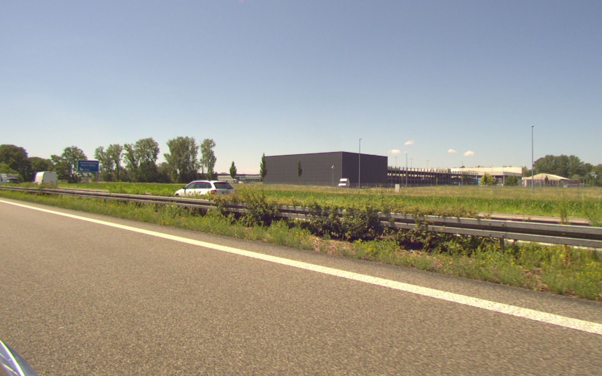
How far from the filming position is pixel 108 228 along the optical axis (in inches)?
463

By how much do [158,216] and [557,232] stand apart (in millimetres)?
13497

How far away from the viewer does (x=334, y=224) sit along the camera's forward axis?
9147 millimetres

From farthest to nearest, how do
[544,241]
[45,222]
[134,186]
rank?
[134,186]
[45,222]
[544,241]

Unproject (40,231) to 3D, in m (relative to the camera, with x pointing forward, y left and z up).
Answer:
(11.34, 7.44, -1.19)

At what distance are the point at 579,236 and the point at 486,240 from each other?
1.51 m

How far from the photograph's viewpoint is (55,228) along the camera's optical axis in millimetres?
11812

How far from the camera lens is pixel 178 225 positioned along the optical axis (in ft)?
38.4

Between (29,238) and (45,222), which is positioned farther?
(45,222)

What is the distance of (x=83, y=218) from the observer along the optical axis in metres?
14.9

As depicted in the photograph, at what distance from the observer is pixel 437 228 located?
7.35 metres

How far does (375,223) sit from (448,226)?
1.59 meters

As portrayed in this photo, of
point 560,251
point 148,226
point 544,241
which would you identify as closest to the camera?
point 544,241

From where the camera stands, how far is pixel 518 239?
20.9ft

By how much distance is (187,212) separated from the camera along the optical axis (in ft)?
47.1

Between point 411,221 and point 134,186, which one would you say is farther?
point 134,186

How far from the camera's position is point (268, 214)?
10.6 metres

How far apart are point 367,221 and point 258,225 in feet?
14.9

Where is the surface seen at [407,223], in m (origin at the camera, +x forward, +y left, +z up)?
(7.88, -2.22, -0.71)

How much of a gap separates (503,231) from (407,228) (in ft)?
6.10

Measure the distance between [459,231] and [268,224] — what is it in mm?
5594

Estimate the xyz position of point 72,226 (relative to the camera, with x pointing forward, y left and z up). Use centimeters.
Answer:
(1236, 715, -116)

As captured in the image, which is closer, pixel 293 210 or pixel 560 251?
pixel 560 251
